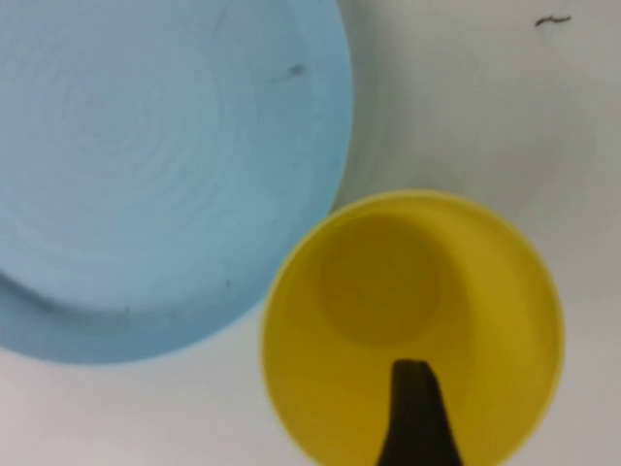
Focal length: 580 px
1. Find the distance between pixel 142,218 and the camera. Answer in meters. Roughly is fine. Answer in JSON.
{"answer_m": 0.25}
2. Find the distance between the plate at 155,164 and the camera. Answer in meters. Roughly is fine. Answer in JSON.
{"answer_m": 0.25}
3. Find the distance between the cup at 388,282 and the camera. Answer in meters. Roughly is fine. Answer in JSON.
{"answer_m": 0.23}
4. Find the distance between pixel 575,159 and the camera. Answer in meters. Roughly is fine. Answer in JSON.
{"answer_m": 0.24}
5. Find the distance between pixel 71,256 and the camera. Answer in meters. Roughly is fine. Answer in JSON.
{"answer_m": 0.25}
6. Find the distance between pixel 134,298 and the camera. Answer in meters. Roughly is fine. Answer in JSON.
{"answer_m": 0.26}
